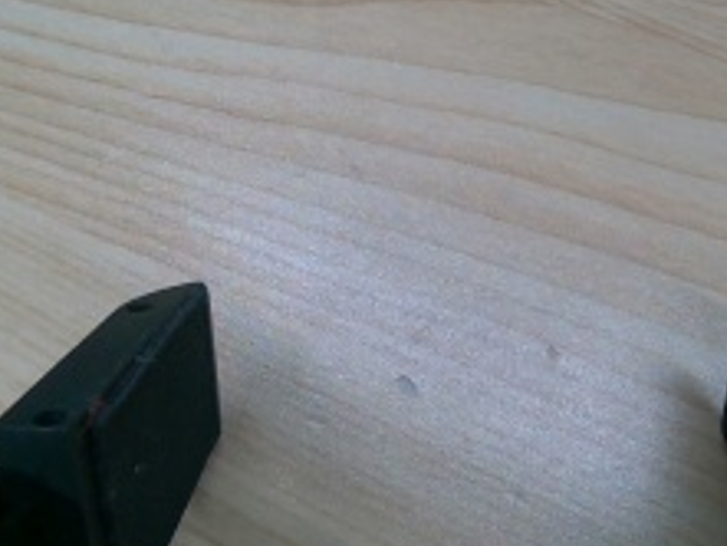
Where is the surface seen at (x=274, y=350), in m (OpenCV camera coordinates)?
(-0.013, 0.012, 0.109)

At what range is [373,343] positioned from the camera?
10.8 cm

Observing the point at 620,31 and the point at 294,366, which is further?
the point at 620,31

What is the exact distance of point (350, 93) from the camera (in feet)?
0.440

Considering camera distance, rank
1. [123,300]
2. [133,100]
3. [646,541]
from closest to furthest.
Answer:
[646,541]
[123,300]
[133,100]

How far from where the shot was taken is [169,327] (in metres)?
0.078

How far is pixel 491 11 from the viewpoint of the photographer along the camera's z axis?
143 mm

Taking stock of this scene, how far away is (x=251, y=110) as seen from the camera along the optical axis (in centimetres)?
13.3

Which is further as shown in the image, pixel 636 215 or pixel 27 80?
pixel 27 80

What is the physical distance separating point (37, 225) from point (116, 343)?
59 mm

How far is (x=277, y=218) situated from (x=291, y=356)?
0.083ft

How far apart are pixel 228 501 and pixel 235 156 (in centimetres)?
6.0

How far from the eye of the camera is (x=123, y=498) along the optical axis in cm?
6.6

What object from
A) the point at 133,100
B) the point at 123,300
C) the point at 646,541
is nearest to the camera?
the point at 646,541

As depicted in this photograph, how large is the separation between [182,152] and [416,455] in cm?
6.8

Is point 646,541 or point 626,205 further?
point 626,205

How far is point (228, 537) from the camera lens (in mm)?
96

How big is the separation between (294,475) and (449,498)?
22mm

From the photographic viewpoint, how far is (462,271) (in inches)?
4.47

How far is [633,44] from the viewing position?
13.6 cm

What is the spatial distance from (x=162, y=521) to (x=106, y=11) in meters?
0.112

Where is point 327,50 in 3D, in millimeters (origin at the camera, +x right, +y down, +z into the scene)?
(-7, -43, 140)

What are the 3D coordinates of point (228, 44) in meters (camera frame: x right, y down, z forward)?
(-0.026, -0.044, 0.142)
